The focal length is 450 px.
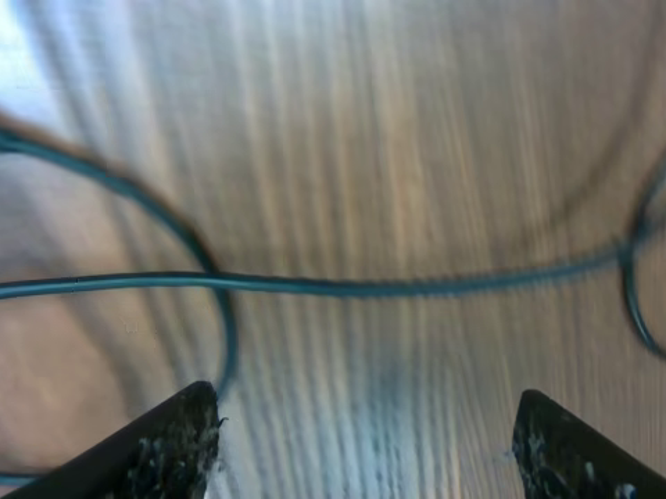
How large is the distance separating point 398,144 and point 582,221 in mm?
72

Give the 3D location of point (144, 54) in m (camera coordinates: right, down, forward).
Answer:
(-0.050, -0.052, 0.125)

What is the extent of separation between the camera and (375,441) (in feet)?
0.57

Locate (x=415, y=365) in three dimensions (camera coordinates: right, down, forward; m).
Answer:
(0.031, 0.043, 0.164)

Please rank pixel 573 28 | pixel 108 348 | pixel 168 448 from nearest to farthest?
pixel 168 448 → pixel 573 28 → pixel 108 348

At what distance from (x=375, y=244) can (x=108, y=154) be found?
0.08 meters

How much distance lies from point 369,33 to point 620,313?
0.14 m

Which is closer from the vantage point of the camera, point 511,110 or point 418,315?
point 511,110

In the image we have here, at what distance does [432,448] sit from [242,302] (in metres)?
0.10

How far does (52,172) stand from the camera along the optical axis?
0.13 m

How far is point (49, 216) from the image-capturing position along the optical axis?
0.449 ft

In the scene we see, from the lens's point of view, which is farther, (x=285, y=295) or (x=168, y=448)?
(x=285, y=295)

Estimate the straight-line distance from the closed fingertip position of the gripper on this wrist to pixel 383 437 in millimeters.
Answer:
88

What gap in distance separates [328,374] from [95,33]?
0.408 feet

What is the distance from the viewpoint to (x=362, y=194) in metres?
0.14

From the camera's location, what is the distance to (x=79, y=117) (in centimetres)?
12.9

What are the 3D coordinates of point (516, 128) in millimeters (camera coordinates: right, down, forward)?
(59, -39, 139)

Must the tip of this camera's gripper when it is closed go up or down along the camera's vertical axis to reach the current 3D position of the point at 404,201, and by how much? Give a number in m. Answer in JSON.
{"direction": "up", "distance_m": 0.049}

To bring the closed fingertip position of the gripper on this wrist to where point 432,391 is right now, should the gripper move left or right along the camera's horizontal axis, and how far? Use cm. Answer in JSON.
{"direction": "right", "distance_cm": 3.0}

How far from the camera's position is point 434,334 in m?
0.16

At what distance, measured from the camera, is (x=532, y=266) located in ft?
0.51

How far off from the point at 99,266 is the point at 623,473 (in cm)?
14.2

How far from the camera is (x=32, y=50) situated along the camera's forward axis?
12.3cm

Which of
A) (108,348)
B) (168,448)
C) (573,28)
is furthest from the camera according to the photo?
(108,348)

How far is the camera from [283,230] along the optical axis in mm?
144

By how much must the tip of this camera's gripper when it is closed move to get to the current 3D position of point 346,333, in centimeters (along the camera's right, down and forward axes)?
(-0.3, -0.5, 6.2)
